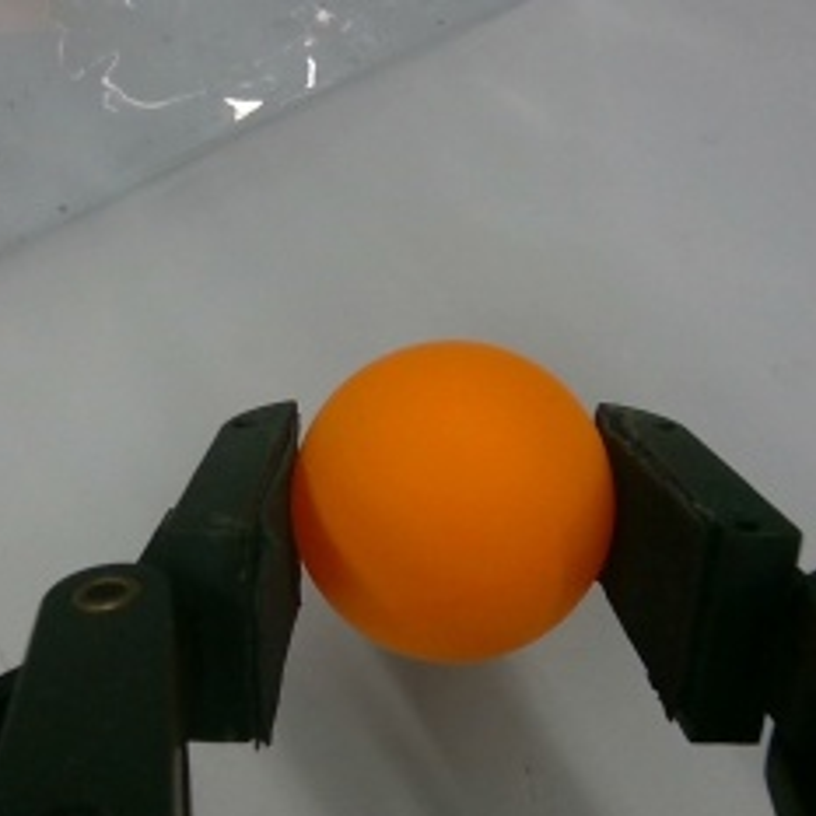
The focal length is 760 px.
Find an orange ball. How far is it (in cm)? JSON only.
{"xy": [453, 474], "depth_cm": 7.0}
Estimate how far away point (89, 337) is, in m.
0.157
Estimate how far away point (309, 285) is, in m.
0.163
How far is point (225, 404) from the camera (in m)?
0.152
